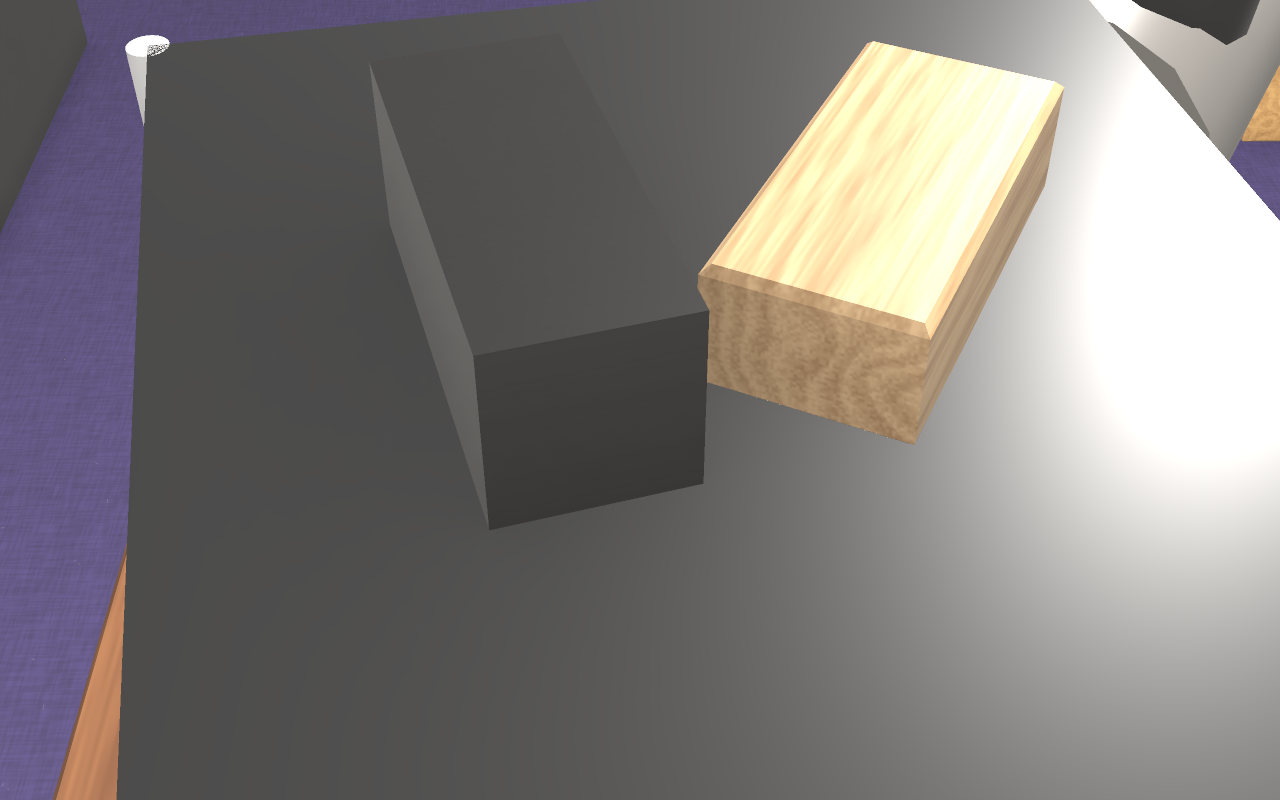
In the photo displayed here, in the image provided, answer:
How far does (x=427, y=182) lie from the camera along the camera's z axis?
232mm

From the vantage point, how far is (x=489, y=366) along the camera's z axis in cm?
20.5

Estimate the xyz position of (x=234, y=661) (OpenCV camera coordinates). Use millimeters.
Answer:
(-52, 33, 207)

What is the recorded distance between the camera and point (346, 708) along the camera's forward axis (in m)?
0.201

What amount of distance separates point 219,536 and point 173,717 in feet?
0.101

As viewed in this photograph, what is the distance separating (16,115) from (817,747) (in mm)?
1972

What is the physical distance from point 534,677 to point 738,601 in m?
0.029

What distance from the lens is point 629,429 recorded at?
0.219 m

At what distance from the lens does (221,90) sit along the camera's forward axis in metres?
0.311

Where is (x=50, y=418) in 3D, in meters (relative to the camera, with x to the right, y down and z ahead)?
(-0.609, 0.019, 1.670)

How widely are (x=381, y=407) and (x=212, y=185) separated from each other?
7.0 centimetres

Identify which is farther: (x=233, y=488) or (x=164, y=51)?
(x=164, y=51)

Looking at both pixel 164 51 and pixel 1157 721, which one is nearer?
pixel 1157 721

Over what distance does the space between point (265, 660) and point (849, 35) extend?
184 mm

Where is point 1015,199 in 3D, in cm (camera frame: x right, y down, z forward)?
(6.0, -3.2, 25.7)

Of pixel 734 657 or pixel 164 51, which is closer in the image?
pixel 734 657

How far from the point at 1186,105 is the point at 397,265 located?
0.240 m

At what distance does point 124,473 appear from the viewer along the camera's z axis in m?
1.609

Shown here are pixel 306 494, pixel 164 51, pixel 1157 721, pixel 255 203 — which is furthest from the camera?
pixel 164 51

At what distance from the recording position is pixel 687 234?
0.276 meters

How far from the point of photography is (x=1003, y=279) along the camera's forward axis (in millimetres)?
266

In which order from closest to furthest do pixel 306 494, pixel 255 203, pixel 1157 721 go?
pixel 1157 721 → pixel 306 494 → pixel 255 203

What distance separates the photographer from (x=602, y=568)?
0.717 ft
